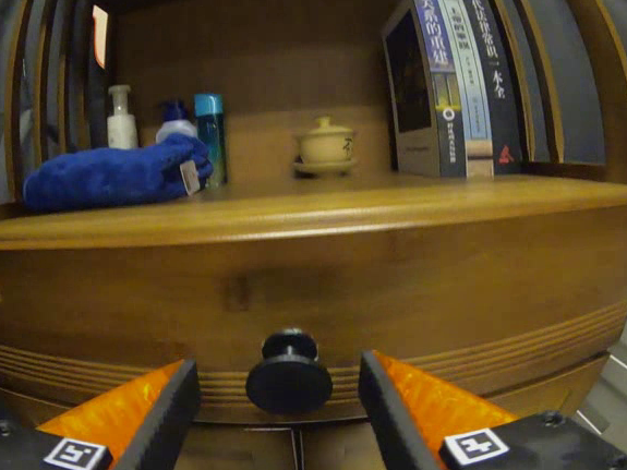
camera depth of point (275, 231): 18.6 centimeters.
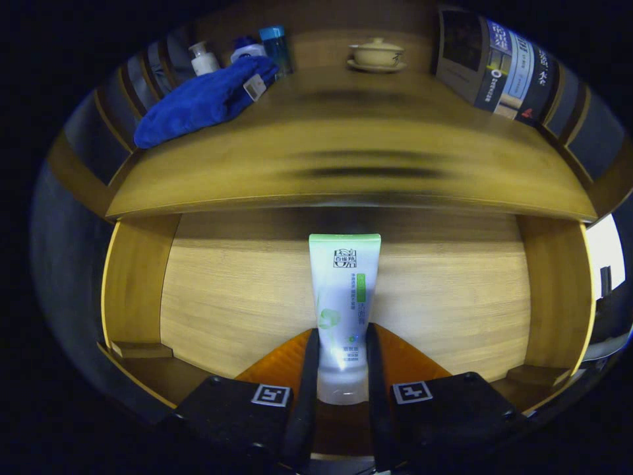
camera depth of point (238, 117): 19.8 centimeters.
